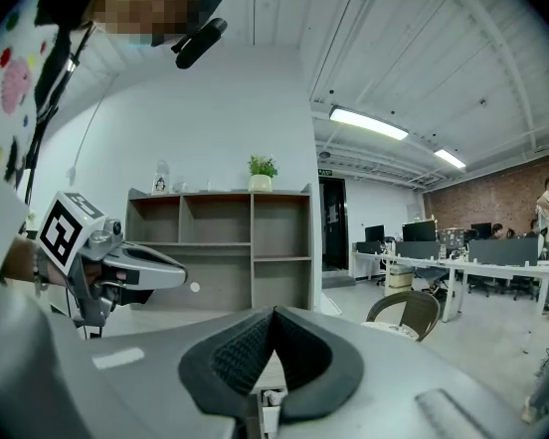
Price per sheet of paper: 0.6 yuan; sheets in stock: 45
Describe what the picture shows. A wide-angle view from a gripper shows an office with a grey shelf unit holding a potted plant, another gripper with a black-and-white marker on the left, and desks with monitors on the right.
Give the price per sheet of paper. The price per sheet of paper is 0.6 yuan.
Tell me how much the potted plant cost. I can't tell the plant's cost from the photo.
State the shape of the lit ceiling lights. Long and rectangular
Estimate depth: the potted plant at pixel x=261, y=172. (Unit: inches) 25.0 in
